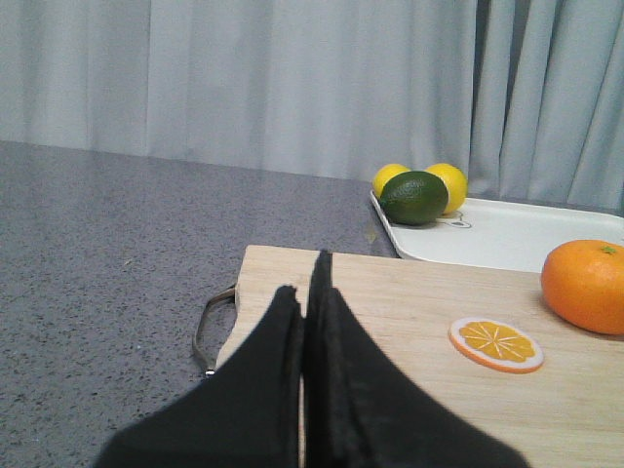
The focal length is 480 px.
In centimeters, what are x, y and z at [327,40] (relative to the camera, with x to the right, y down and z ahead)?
(2.2, -25.9, 72.3)

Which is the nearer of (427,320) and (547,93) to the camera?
(427,320)

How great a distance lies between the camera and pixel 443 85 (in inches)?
29.26

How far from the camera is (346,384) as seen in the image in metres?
0.075

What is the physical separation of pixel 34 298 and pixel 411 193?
15.18 inches

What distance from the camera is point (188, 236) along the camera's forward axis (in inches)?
18.39

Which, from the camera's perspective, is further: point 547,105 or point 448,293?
point 547,105

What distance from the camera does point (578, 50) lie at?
0.739 meters

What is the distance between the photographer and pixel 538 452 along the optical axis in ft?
0.733

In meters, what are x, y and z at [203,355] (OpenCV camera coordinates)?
(-0.064, 0.084, 0.282)

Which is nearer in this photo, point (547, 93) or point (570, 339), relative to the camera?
point (570, 339)

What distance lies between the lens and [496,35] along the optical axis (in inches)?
28.24

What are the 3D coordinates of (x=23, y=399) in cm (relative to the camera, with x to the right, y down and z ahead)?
(-14.1, 9.2, 23.6)

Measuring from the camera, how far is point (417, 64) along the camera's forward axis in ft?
2.410

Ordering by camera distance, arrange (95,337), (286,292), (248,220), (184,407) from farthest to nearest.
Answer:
(248,220)
(95,337)
(286,292)
(184,407)

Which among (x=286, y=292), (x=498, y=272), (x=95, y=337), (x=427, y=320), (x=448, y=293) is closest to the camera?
(x=286, y=292)

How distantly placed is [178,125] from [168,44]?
0.388 ft

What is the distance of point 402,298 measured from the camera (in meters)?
0.356

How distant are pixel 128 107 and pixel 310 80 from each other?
0.923 ft

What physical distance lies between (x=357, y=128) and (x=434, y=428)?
725 mm

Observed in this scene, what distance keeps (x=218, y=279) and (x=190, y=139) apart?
0.424m

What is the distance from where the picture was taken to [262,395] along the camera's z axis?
71 mm

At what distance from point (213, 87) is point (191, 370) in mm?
547
